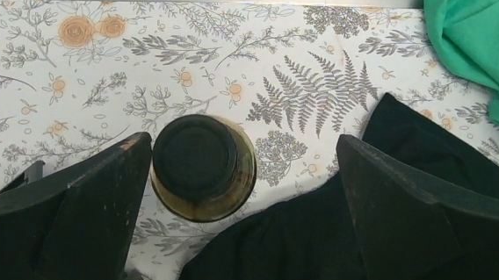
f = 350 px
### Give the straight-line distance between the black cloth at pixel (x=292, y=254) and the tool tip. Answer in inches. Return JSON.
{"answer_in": 8.2}

